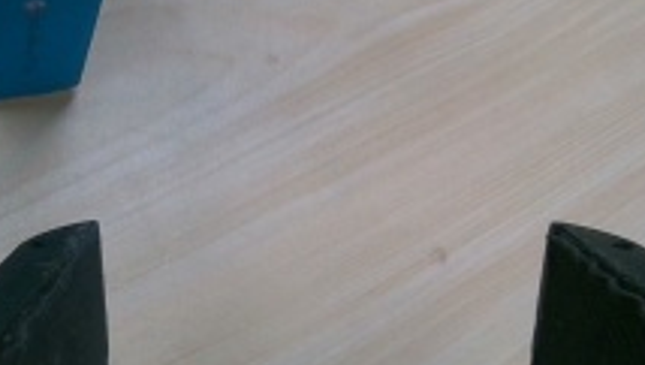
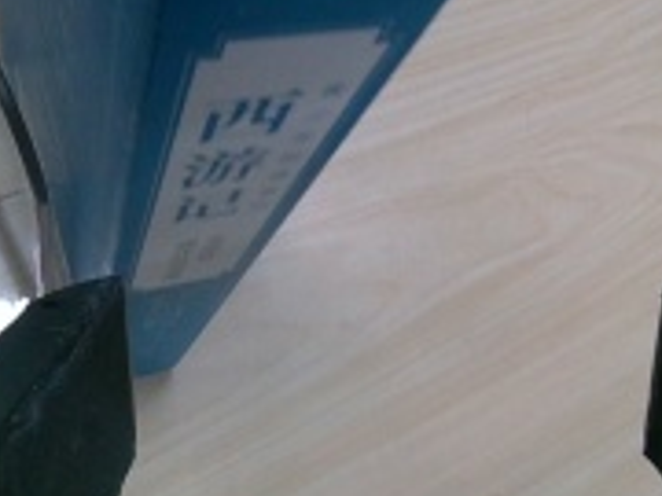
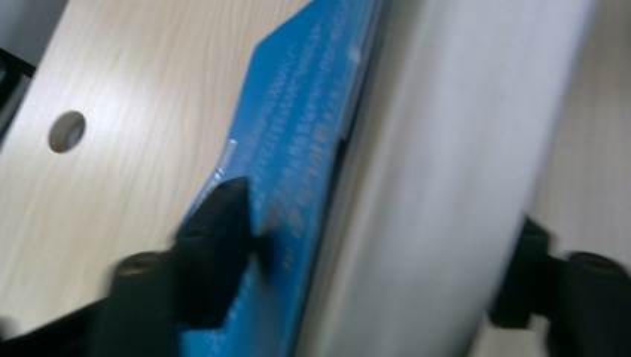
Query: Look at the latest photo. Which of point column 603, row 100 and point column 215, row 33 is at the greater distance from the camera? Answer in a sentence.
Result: That would be point column 215, row 33.
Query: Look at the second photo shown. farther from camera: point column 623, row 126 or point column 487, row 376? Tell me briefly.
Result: Looks like point column 623, row 126.
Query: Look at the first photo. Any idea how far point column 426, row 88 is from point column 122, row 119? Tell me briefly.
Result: About 0.111 m.
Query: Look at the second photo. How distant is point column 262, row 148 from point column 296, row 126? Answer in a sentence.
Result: It's about 0.007 m.
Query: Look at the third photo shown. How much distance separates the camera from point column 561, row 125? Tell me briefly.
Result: Maybe 0.239 m.
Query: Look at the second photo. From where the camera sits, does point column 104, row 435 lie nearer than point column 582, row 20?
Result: yes
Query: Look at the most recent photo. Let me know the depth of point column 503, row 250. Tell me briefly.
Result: 0.069 m, roughly.
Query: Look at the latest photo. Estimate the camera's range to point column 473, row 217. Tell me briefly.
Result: Estimated at 0.068 m.
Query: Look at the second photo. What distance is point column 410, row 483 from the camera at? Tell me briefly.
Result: 0.280 m.
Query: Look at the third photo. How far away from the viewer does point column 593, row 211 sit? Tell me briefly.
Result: Somewhere near 0.219 m.
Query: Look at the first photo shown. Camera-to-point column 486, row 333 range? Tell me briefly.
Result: About 0.225 m from the camera.
